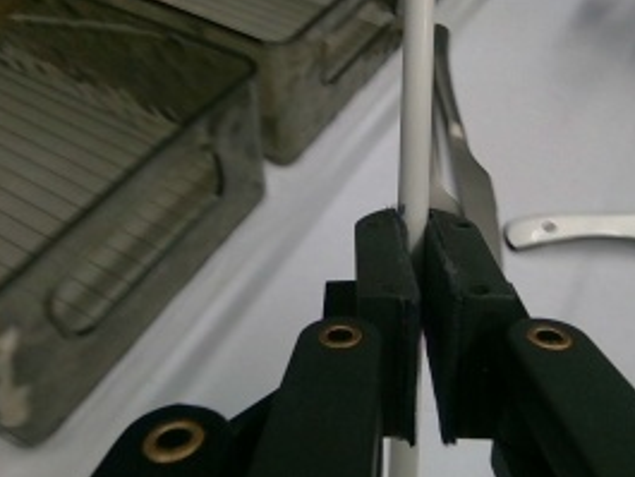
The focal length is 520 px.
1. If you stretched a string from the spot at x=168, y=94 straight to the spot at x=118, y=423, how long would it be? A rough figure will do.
0.15 metres.
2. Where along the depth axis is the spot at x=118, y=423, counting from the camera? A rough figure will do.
0.21 metres.
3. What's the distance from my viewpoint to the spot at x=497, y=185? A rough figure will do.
0.27 metres.
